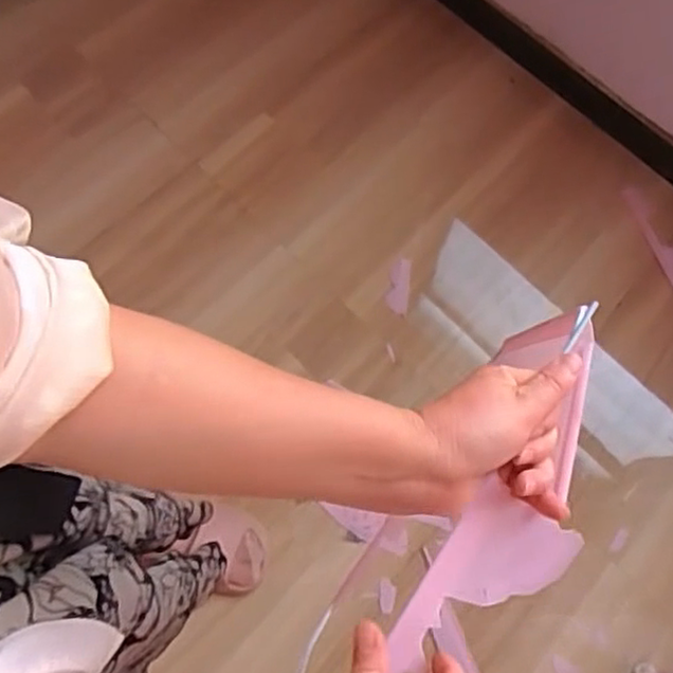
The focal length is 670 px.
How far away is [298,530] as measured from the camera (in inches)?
46.29

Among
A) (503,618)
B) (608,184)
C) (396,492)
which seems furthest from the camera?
(608,184)

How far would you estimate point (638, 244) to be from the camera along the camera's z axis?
1.286 meters

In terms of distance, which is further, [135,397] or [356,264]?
[356,264]

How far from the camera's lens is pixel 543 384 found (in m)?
0.373

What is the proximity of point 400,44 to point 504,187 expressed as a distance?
0.387 m

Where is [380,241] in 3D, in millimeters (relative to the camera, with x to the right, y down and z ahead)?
(87, -186, 1265)

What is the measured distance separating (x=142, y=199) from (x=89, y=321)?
1076 millimetres

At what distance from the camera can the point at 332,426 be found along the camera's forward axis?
34.6 centimetres

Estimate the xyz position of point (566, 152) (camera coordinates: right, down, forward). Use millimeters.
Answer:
(473, -377, 1292)

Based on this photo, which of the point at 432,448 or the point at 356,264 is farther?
the point at 356,264

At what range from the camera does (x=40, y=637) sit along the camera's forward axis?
38.6cm

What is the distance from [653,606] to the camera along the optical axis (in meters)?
1.148

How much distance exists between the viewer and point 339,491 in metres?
0.355

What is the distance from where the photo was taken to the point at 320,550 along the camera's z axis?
1172mm

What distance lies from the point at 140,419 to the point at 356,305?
0.960m

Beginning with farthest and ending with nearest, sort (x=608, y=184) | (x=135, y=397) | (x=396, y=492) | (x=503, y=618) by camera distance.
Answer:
1. (x=608, y=184)
2. (x=503, y=618)
3. (x=396, y=492)
4. (x=135, y=397)

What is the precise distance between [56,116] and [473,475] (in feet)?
4.241

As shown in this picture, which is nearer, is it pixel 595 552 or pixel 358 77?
pixel 595 552

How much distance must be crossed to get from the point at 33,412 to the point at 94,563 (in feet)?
0.650

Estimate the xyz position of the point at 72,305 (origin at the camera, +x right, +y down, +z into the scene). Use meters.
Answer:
(-0.114, -0.017, 0.313)

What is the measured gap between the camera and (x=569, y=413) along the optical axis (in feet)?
1.280

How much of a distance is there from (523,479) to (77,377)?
0.227 meters
